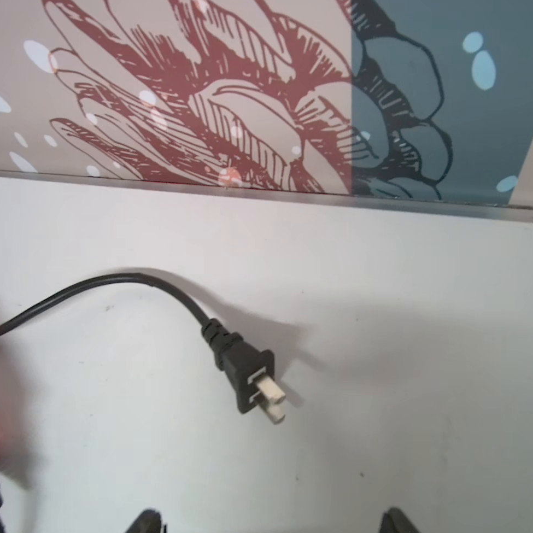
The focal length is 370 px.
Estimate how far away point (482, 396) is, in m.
0.15
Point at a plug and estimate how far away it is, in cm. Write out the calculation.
Pixel: (246, 364)
Opposite edges: (231, 332), (276, 423)
Span in the image = sqrt((276 - 231)**2 + (423 - 332)**2) = 102 px
Physical span ~ 4.1 cm
Distance from the camera = focal length * physical span / span in the image = 370 * 4.1 / 102 = 14.9 cm
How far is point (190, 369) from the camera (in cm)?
17.9
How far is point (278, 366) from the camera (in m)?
0.17
